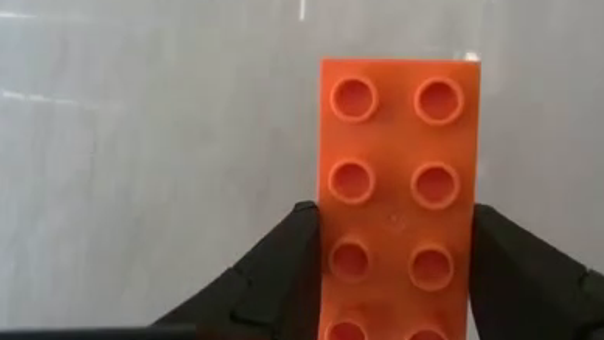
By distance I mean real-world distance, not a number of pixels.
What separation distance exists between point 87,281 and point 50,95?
0.248 ft

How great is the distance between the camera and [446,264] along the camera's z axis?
93 mm

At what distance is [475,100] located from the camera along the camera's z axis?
0.090 meters

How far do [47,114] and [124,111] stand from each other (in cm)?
3.3

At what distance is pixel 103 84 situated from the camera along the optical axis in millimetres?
202

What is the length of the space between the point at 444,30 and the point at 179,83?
0.335ft

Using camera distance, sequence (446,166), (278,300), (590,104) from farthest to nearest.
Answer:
(590,104)
(446,166)
(278,300)

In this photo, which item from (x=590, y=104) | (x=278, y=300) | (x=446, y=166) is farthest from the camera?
(x=590, y=104)

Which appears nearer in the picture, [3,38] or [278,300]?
[278,300]

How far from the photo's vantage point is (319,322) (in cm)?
9.6

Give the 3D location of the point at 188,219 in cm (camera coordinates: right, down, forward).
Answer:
(-4.3, 1.9, 20.1)

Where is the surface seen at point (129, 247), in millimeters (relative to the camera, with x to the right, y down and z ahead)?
(-67, 30, 207)

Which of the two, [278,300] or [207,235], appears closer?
[278,300]

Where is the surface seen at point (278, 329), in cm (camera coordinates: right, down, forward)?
(-0.3, 2.0, 6.4)

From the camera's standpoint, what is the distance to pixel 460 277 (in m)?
0.094

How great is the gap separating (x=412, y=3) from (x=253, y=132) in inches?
2.98

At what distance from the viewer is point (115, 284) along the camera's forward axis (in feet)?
0.688

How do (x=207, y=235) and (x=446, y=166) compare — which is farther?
(x=207, y=235)

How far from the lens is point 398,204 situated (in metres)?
0.094

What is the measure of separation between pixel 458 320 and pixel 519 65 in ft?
0.367

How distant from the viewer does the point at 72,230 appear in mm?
211

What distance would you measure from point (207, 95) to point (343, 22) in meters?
0.059

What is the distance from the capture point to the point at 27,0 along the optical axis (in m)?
0.205
